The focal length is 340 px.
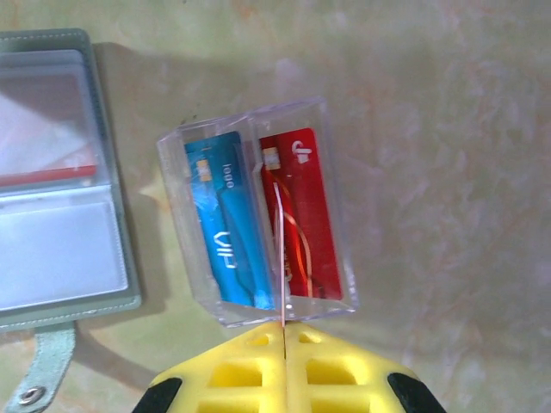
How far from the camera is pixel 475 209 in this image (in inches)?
9.42

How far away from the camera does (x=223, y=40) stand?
193 millimetres

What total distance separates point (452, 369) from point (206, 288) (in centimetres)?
20.0

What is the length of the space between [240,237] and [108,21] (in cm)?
13.9

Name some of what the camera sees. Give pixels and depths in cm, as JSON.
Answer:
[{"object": "blue credit card", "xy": [225, 224], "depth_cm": 17.4}]

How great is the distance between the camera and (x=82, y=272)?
7.51 inches

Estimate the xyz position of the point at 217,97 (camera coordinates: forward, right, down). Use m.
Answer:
(0.197, -0.036, -0.065)

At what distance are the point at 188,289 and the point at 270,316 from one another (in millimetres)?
60

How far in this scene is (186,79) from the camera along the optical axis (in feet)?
0.633

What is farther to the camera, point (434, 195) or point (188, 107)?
point (434, 195)

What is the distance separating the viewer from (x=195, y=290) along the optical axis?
21.0 centimetres

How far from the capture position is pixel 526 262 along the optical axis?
0.254 metres

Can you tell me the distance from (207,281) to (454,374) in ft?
0.671

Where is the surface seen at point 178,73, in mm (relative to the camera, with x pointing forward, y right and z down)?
(192, -57, -77)

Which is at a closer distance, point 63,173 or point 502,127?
point 63,173

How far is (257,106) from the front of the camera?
202 mm

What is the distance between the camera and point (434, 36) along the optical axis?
0.216m

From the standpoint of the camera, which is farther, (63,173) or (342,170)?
(342,170)
